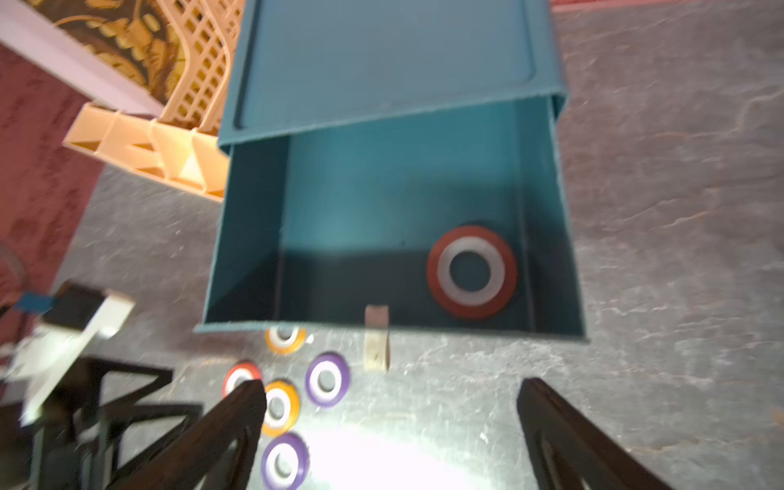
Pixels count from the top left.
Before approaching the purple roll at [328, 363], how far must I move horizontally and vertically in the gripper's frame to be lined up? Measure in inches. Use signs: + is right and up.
[-2.9, -7.3]
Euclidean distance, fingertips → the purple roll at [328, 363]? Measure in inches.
10.3
